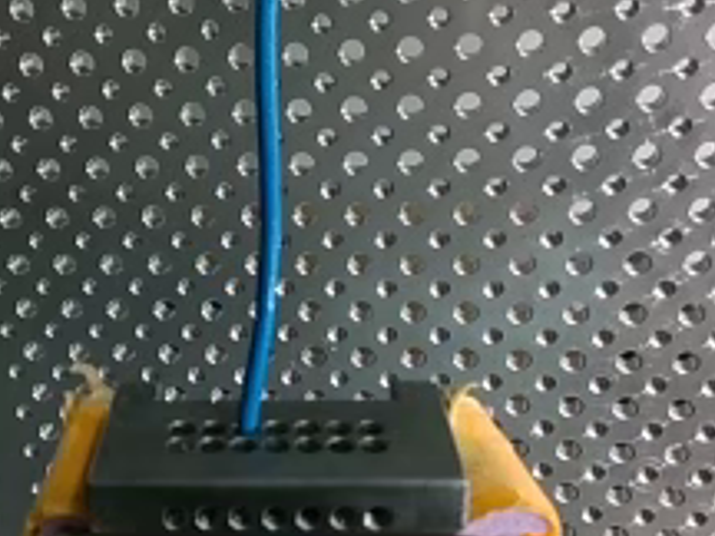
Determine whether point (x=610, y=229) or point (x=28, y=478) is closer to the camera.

Point (x=610, y=229).

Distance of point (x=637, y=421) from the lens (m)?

~0.399m.

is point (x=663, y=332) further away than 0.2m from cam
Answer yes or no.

Yes.

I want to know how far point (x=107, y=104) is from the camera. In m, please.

~0.367m.

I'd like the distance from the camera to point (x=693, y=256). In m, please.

~0.375m.

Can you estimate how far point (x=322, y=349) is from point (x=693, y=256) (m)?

~0.141m.

